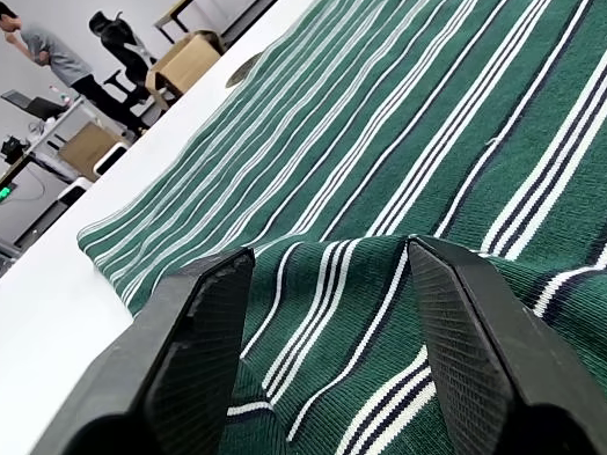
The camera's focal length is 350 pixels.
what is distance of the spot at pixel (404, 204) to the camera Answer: 16 cm.
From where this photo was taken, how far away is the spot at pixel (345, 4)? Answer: 42 cm.
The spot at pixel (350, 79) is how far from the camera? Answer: 29 cm.
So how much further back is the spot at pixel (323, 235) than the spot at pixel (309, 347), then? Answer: 5 cm.
